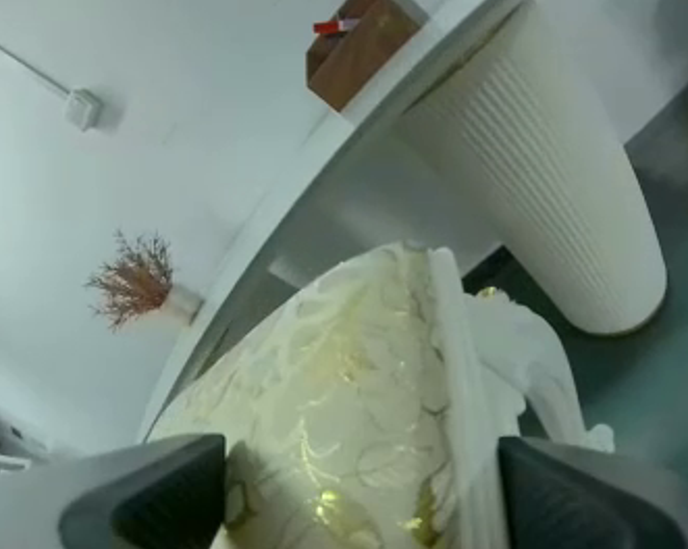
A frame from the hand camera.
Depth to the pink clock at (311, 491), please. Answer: no pink clock in view
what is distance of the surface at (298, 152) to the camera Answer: 31.2 inches
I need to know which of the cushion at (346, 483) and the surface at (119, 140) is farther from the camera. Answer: the surface at (119, 140)
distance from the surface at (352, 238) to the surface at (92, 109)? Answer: 32.9 inches
